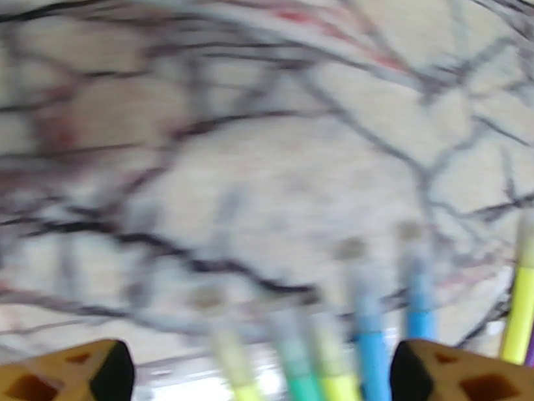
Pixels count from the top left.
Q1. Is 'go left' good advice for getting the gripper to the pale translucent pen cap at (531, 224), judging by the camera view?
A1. no

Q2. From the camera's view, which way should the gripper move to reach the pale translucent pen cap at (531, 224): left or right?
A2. right

